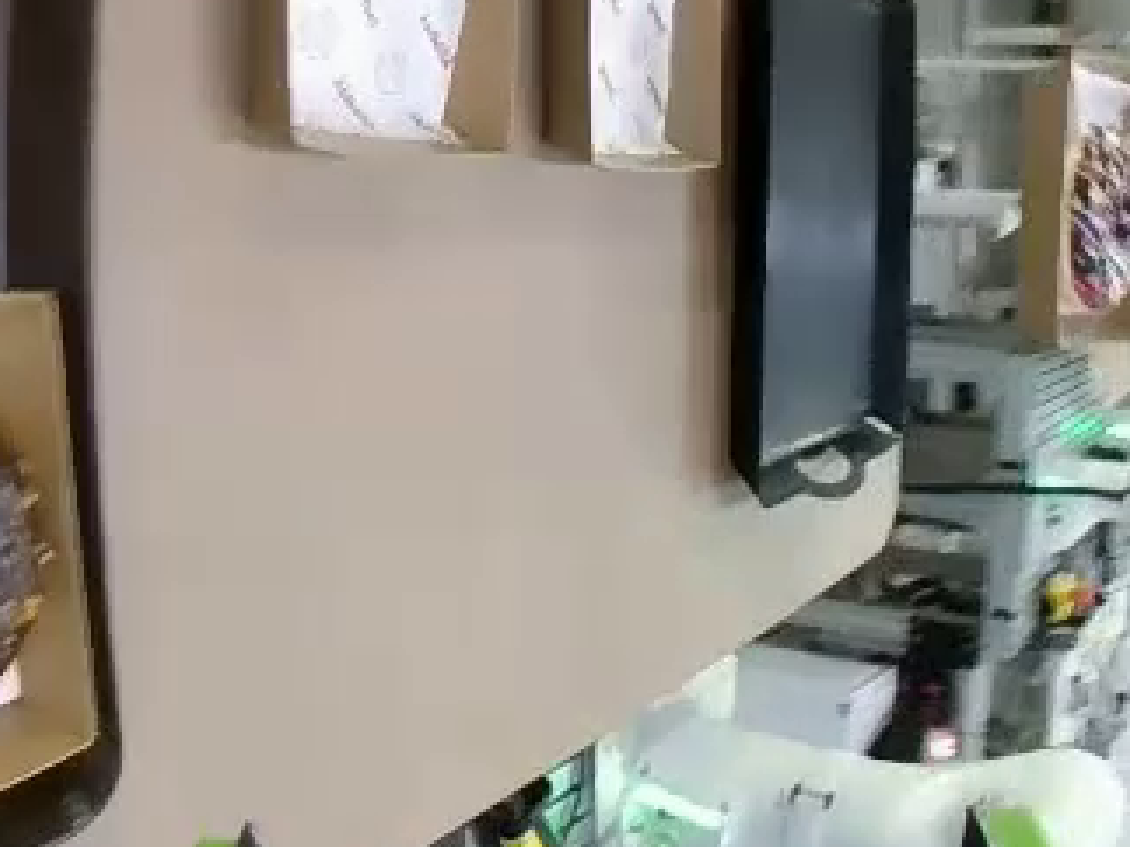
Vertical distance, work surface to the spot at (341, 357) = 0.0 cm.
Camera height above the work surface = 36.0 cm.
